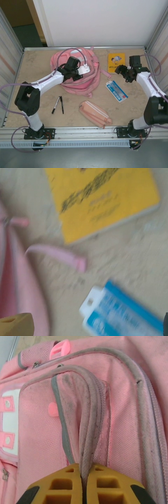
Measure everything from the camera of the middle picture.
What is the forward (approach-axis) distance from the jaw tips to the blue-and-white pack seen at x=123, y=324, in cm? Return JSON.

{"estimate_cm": 8.6}

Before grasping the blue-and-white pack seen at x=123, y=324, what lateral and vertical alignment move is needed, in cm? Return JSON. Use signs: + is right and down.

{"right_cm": 3.2, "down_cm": 9.8}

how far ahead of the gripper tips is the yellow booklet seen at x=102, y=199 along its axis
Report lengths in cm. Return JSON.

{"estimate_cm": 15.8}

